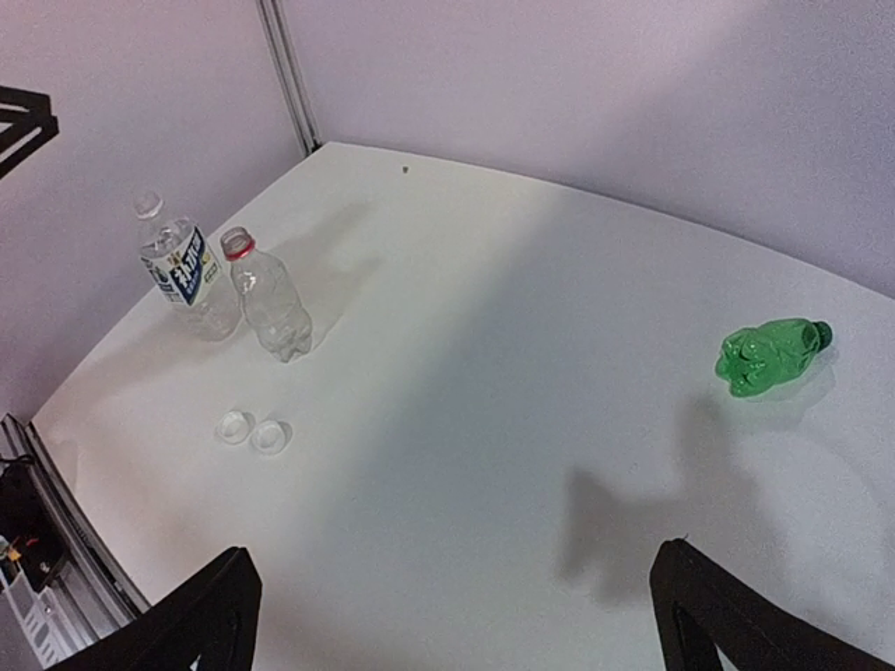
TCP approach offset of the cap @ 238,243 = 32.8 cm
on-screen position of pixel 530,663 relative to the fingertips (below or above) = below
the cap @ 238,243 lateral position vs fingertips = 18.7 cm to the left
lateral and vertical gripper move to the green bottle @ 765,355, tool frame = 27.7 cm to the right / 7.8 cm down
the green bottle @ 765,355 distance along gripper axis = 25.0 cm
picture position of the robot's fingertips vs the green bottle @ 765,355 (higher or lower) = lower
